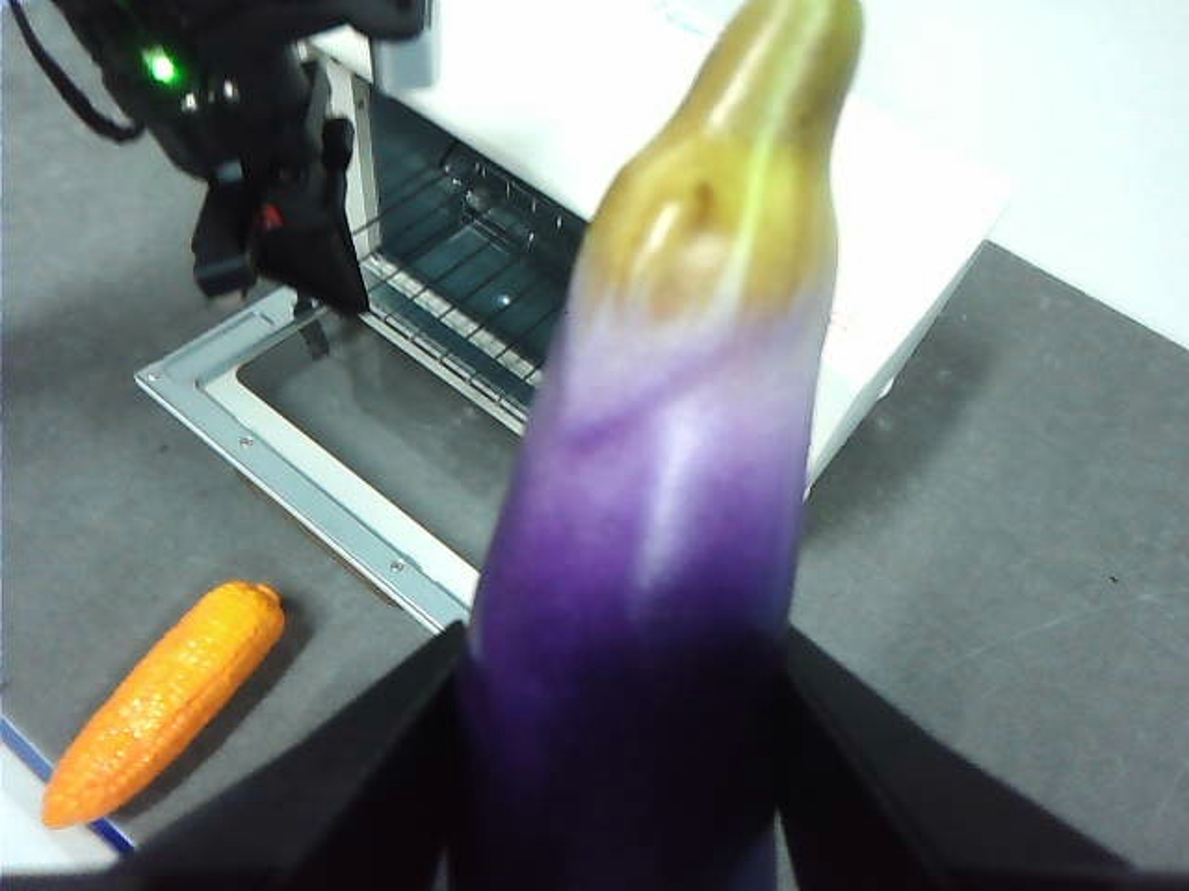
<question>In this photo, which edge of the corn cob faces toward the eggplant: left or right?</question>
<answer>right</answer>
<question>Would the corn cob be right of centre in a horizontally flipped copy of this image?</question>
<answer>yes</answer>
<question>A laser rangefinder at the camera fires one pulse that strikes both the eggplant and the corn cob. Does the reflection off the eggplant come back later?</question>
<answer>no</answer>
